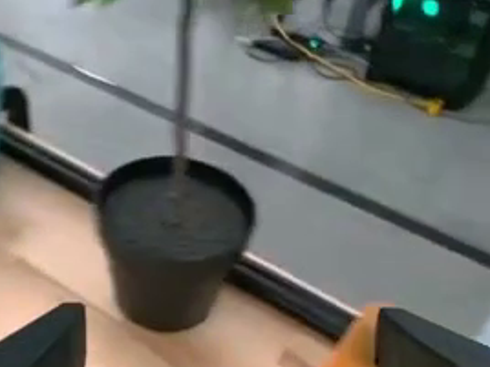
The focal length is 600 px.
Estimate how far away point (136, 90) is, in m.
2.53
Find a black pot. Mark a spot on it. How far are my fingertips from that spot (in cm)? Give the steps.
Where the fingertips would meet: at (233, 331), depth ≈ 10.9 cm
Black pot: at (169, 265), depth ≈ 40.2 cm
Forward = object depth - fingertip depth = 40.2 - 10.9 = 29.3 cm
Right of the fingertips ≈ -1.5 cm
Down from the fingertips ≈ 0.5 cm
Distance = √(forward² + right² + down²) = √(29.3² + (-1.5)² + 0.5²) = 29.3 cm
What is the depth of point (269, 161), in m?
2.23
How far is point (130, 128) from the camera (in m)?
2.30
